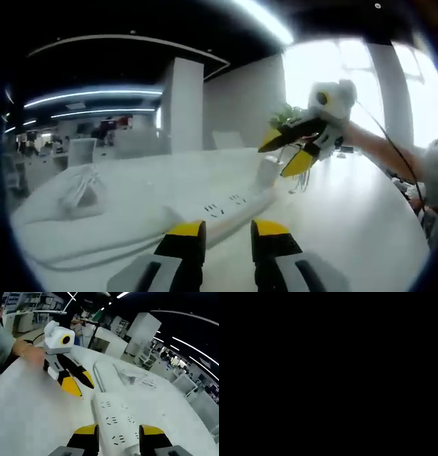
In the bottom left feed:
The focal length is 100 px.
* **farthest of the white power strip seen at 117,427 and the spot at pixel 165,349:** spot at pixel 165,349
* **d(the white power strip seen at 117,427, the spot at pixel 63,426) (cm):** 11
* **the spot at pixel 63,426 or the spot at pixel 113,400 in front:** spot at pixel 63,426
